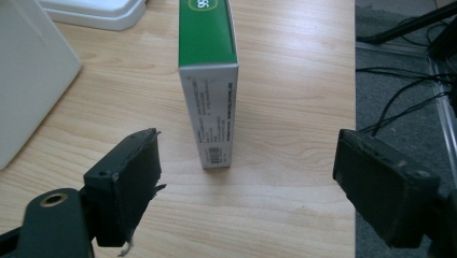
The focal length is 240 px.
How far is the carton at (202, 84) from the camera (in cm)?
12.2
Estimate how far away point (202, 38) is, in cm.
11.6
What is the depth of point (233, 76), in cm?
11.6
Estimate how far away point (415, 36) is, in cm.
118.6
